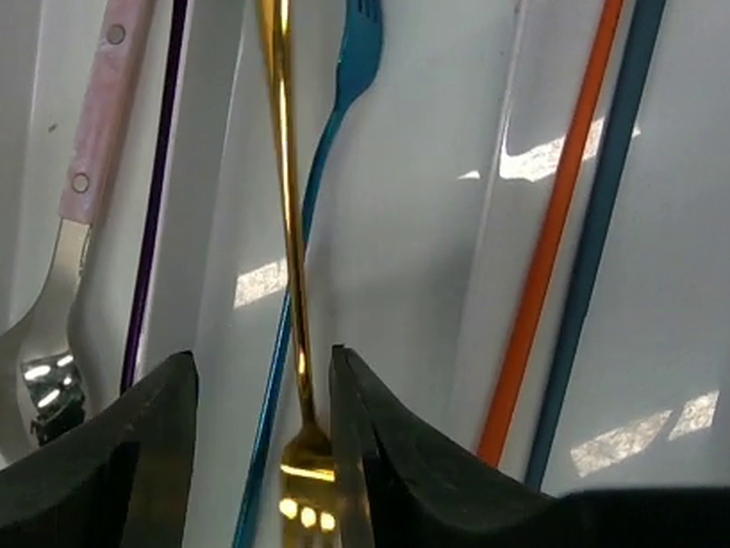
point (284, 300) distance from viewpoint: 8 inches
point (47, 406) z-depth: 8 inches
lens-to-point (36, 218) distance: 9 inches
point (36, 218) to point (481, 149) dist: 6 inches
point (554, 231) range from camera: 8 inches
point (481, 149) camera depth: 8 inches
